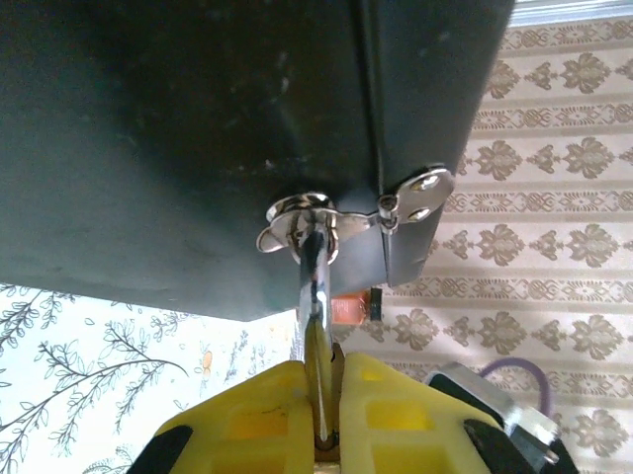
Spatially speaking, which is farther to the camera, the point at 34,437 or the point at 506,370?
the point at 506,370

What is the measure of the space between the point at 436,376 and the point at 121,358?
0.503 feet

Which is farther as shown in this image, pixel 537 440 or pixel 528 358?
pixel 528 358

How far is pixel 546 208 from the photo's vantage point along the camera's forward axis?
61.6 cm

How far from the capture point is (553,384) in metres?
0.591

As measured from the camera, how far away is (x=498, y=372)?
1.990 ft

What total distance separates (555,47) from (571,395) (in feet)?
1.842

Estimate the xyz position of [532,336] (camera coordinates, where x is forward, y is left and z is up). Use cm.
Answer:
(60.2, -33.5, -15.6)

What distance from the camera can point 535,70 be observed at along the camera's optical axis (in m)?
0.638

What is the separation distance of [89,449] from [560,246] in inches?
25.98

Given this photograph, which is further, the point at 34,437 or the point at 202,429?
the point at 34,437

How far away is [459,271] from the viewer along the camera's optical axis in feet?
2.073

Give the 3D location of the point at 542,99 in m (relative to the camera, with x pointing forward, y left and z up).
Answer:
(0.632, -0.369, 0.230)

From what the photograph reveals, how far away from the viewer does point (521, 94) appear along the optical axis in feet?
2.097

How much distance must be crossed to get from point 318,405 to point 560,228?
0.664 m

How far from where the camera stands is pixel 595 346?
1.920 ft

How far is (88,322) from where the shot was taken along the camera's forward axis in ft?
0.516

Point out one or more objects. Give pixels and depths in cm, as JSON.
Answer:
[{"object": "padlock", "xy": [315, 280], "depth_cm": 6.9}]
